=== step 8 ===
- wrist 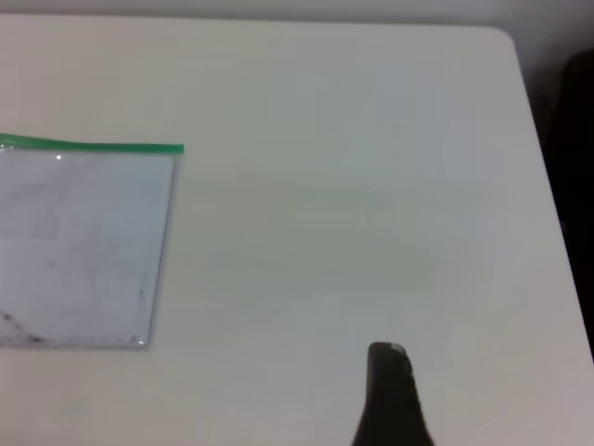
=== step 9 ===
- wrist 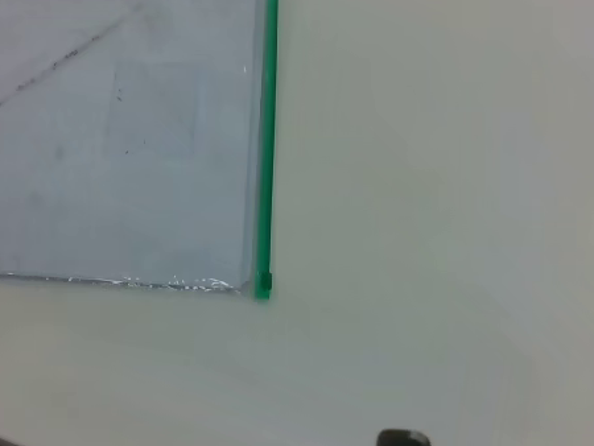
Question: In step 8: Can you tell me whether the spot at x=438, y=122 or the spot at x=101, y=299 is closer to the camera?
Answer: That's the spot at x=101, y=299.

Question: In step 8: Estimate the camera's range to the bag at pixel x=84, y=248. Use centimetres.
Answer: That's 57.0 centimeters.

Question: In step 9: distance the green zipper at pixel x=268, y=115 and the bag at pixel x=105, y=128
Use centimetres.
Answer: About 12.2 centimeters.

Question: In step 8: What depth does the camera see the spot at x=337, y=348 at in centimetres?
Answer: Depth: 52.2 centimeters.

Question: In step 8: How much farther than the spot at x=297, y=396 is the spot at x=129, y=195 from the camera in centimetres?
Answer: 10.0 centimeters.

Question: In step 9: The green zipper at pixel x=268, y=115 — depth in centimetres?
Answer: 61.7 centimeters or so.

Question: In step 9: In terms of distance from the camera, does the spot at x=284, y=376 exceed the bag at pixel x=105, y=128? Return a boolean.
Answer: false

